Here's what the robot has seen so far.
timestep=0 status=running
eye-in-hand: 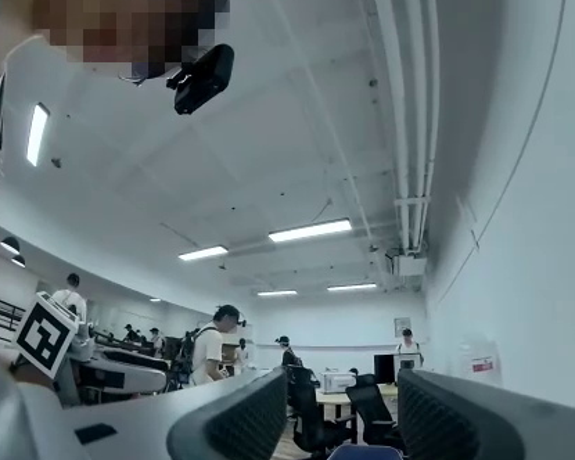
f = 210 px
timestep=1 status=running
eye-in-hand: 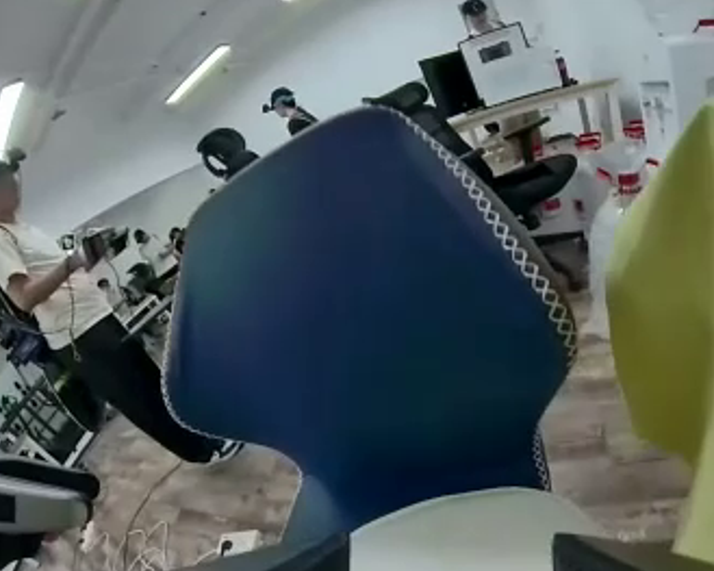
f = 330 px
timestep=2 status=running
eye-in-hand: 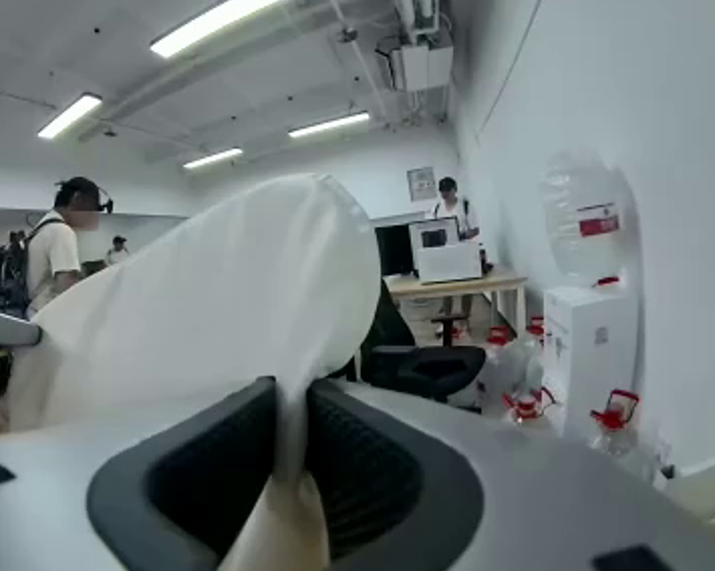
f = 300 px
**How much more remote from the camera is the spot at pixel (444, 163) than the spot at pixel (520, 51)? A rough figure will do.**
4.1 m

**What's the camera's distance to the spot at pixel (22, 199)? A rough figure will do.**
2.9 m

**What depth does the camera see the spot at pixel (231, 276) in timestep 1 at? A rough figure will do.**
0.4 m

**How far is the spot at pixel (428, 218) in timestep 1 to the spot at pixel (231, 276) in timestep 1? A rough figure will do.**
0.2 m

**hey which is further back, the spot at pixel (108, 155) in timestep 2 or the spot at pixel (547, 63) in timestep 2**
the spot at pixel (108, 155) in timestep 2

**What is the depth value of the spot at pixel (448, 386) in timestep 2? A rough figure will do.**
1.5 m

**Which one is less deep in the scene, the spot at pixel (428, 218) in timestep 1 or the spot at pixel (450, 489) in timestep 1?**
the spot at pixel (428, 218) in timestep 1

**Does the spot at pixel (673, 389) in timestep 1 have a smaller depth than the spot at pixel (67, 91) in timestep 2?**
yes

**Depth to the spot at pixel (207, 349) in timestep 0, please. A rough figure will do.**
1.6 m

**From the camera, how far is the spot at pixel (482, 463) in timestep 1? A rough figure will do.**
0.3 m

